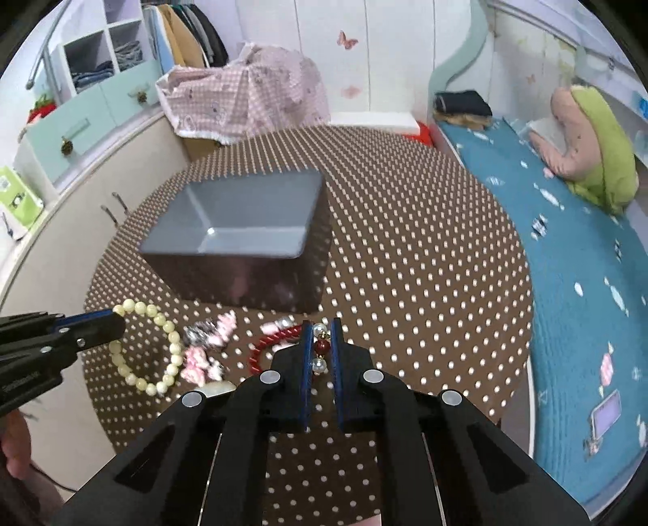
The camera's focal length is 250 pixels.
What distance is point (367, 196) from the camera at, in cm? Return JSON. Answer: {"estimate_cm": 27.4}
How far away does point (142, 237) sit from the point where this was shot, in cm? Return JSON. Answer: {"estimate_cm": 29.5}
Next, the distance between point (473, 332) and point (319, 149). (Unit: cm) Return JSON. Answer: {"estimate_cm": 33.7}
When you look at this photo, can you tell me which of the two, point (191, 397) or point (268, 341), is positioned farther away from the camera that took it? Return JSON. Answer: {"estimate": "point (268, 341)"}
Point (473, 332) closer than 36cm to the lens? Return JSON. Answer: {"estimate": true}
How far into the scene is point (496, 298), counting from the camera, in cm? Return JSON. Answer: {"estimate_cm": 17.4}
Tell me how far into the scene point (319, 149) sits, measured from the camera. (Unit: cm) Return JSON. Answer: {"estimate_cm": 36.8}
